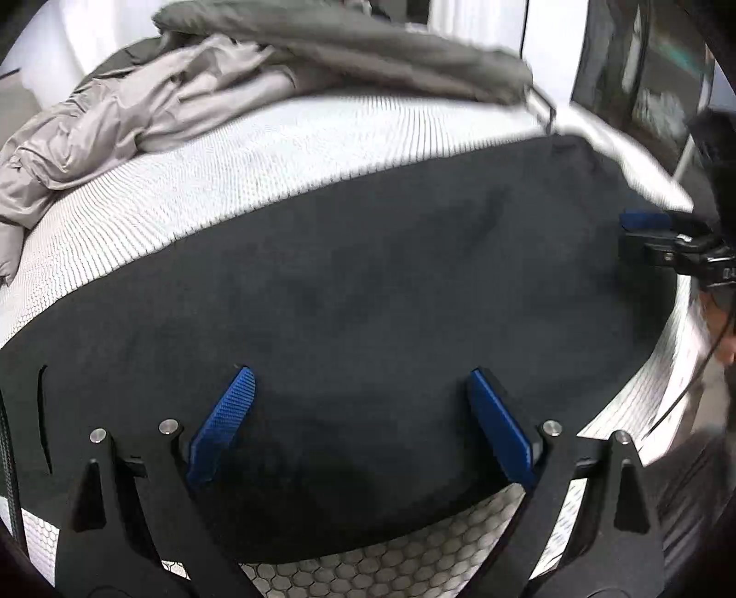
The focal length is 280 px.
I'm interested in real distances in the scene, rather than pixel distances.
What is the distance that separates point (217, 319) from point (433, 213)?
6.37 inches

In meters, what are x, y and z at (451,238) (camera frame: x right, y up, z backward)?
(0.062, 0.036, -0.183)

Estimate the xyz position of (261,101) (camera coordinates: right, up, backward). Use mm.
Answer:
(-185, 359, -423)

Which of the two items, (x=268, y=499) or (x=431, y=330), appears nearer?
(x=268, y=499)

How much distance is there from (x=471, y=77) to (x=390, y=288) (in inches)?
20.27

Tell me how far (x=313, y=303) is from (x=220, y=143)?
1.217ft

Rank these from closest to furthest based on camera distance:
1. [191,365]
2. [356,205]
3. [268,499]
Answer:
[268,499] < [191,365] < [356,205]

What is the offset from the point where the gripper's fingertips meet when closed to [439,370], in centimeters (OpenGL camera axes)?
(4.0, -0.4, -0.2)

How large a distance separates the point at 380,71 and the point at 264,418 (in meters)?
0.550

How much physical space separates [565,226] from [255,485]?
277 millimetres

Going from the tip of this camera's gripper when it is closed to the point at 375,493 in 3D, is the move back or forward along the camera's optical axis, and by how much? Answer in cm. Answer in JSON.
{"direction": "back", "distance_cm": 3.2}

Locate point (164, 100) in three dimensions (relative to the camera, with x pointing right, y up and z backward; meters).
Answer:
(-0.377, 0.369, -0.354)

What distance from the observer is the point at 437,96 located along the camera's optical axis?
1.482 ft

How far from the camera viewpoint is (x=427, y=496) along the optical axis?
0.096 meters

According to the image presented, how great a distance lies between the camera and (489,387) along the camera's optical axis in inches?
3.99

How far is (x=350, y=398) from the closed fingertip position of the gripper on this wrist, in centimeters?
1.6

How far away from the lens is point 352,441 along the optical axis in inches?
4.50

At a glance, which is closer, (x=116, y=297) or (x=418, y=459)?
(x=418, y=459)

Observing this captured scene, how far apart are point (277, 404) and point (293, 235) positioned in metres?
0.114

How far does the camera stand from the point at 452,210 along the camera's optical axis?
0.198 metres

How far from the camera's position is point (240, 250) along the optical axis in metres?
0.184

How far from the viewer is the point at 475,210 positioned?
19.8 cm

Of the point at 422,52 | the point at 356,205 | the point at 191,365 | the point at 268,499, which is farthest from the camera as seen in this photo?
the point at 422,52

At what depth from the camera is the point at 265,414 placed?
12.1 cm

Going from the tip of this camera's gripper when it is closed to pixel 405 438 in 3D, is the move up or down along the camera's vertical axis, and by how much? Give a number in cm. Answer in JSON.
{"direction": "down", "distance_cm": 3.0}

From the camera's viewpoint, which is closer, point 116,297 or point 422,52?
point 116,297

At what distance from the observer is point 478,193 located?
0.208 meters
